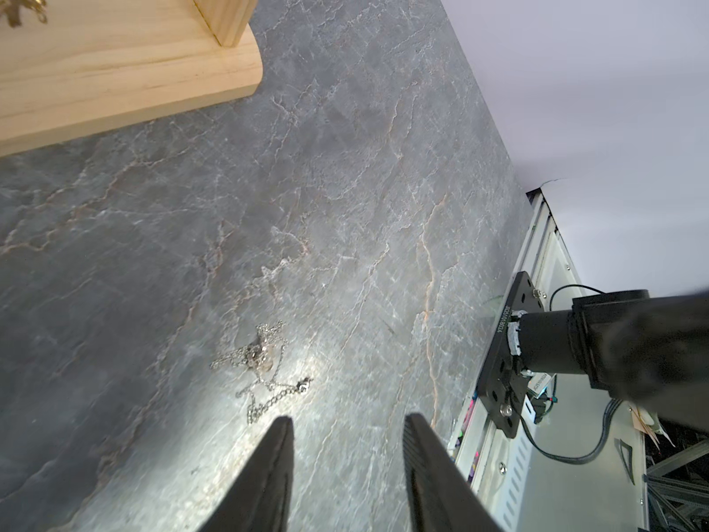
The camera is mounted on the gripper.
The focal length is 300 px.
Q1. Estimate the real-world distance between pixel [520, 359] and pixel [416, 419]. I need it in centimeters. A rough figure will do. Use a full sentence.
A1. The vector from pixel [520, 359] to pixel [416, 419] has a length of 29 cm.

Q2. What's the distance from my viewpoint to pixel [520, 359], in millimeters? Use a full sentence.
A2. In camera coordinates, pixel [520, 359] has a depth of 326 mm.

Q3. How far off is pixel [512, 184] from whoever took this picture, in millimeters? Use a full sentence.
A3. Looking through the camera, pixel [512, 184] is about 472 mm away.

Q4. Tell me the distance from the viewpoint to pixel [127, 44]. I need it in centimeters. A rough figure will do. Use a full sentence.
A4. The distance from the camera to pixel [127, 44] is 14 cm.

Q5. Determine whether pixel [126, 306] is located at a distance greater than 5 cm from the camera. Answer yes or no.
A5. yes

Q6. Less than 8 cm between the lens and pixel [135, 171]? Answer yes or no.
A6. no

